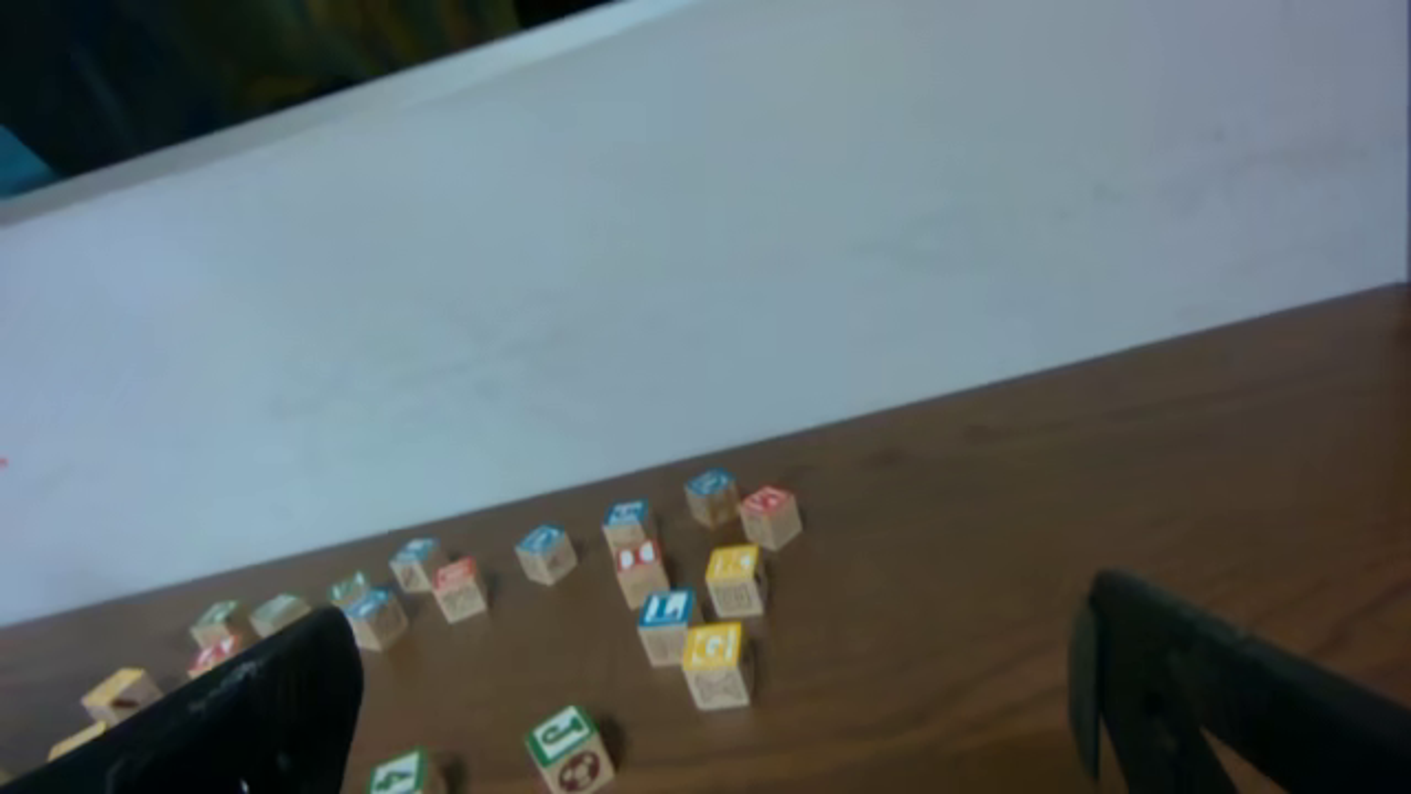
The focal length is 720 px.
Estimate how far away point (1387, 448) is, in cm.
41.8
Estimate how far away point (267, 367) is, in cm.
62.7
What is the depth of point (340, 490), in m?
0.671
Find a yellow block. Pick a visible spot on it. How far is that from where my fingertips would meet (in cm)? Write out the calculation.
Where the fingertips would meet: pixel (697, 657), depth ≈ 9.5 cm
Yellow block: pixel (713, 640), depth ≈ 37.5 cm
Ahead = object depth - fingertip depth = 37.5 - 9.5 = 28.0 cm
Right of the fingertips ≈ 0.8 cm
Down from the fingertips ≈ 9.4 cm
Total distance = sqrt(ahead^2 + right^2 + down^2) = sqrt(28.0^2 + 0.8^2 + 9.4^2) = 29.5 cm
